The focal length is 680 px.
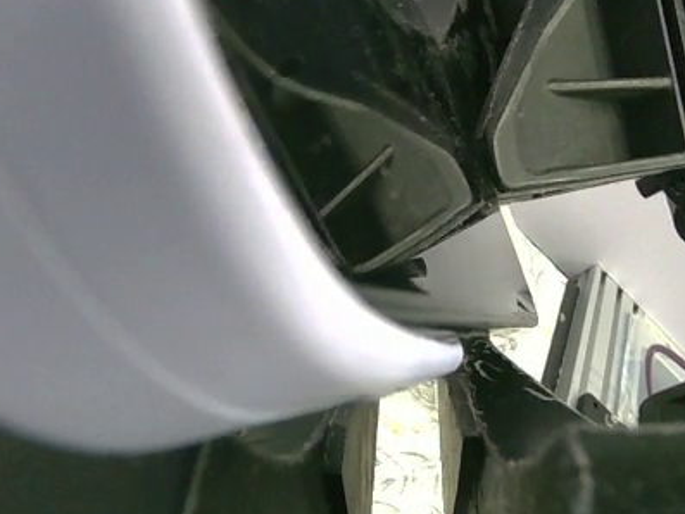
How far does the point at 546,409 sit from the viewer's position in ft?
0.273

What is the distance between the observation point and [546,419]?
79 millimetres

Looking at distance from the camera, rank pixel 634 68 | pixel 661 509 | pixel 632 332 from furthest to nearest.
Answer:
pixel 632 332 → pixel 634 68 → pixel 661 509

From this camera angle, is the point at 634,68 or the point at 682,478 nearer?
the point at 682,478

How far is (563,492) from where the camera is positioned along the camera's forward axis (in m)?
0.040

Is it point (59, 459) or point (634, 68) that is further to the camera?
point (634, 68)

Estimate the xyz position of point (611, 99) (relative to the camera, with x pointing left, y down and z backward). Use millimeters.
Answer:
(-71, -42, -169)

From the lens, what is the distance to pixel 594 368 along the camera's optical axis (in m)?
0.685

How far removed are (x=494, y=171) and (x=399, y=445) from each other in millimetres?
392

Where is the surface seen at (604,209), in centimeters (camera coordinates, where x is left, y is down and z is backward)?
(-30.9, -5.6, -76.4)

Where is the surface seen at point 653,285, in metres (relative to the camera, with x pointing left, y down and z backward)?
(-0.383, 0.036, -0.796)

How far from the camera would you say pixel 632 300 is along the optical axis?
0.814 m

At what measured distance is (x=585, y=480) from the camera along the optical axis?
0.037 meters

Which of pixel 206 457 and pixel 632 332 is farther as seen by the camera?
pixel 632 332

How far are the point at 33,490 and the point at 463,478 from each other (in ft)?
0.194

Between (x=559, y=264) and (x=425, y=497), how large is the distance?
1.434ft

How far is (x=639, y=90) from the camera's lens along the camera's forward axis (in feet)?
0.564

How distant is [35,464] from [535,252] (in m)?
0.751

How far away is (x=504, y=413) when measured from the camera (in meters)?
0.082

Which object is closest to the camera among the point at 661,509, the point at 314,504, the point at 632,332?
the point at 661,509

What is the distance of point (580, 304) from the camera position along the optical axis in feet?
2.461

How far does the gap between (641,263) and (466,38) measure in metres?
0.685
